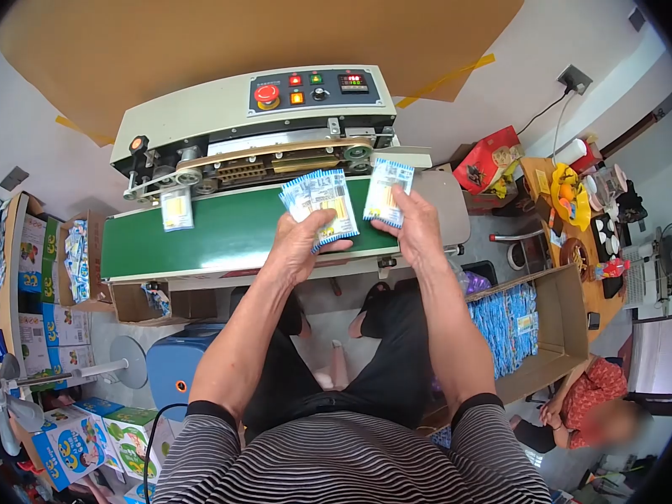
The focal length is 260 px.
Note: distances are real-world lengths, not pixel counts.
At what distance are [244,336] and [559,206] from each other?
3.165 feet

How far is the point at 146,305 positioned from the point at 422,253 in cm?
98.1

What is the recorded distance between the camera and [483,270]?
2.903 ft

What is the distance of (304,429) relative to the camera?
31.8cm

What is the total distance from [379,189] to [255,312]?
0.863ft

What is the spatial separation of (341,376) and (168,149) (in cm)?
71.6

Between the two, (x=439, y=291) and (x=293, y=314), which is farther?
(x=293, y=314)

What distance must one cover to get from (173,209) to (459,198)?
55.0cm

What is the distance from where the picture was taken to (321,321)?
3.397 feet

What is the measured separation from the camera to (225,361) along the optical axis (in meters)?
0.29

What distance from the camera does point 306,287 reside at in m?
1.57

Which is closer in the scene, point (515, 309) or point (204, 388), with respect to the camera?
point (204, 388)

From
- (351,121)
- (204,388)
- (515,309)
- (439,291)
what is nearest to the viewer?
(204,388)

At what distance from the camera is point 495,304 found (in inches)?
28.00

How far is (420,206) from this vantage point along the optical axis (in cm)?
37.8

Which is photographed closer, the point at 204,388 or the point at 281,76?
the point at 204,388

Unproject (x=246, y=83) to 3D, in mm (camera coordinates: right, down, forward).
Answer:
(-159, -304, 370)

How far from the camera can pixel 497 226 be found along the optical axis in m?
1.20

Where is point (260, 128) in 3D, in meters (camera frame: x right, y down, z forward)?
(-0.122, -0.201, 0.373)

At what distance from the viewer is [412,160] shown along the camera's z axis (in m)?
0.45

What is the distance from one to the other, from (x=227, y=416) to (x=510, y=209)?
60.11 inches

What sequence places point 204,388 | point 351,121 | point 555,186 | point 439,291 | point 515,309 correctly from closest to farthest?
point 204,388
point 439,291
point 351,121
point 555,186
point 515,309

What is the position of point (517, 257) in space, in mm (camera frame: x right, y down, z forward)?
(996, 35, 1150)
